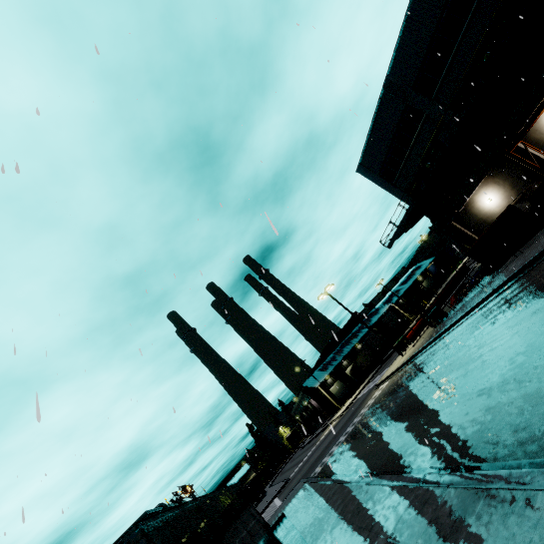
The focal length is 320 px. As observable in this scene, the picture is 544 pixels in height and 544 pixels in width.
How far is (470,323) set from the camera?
16000 mm

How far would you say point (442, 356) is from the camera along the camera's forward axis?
16.0 metres

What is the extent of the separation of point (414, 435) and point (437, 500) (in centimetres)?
537

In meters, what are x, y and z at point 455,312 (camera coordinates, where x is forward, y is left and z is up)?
(21.31, -12.82, -2.88)

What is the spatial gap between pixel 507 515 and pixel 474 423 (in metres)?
3.89

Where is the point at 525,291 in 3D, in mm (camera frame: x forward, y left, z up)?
(11745, -9838, -790)

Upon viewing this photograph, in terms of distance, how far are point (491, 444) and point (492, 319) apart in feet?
28.1

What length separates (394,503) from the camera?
7176mm

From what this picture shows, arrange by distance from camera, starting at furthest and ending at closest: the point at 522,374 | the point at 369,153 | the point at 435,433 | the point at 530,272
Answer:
1. the point at 369,153
2. the point at 530,272
3. the point at 435,433
4. the point at 522,374

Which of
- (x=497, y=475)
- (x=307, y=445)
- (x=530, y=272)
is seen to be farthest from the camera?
(x=307, y=445)

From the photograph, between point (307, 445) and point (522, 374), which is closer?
point (522, 374)

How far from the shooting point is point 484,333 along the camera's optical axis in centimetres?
1236

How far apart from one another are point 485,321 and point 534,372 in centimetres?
794

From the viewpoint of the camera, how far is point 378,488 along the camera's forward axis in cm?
885

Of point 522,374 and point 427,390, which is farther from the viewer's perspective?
point 427,390

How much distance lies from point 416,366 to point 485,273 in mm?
8210

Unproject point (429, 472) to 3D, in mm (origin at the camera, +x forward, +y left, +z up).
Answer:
(7289, -3836, -4856)

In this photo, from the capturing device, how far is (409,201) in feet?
97.3

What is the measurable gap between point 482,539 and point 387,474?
21.3ft

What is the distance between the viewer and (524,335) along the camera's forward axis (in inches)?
341

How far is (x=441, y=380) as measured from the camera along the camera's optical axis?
1272 centimetres

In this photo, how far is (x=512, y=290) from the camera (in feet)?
44.5
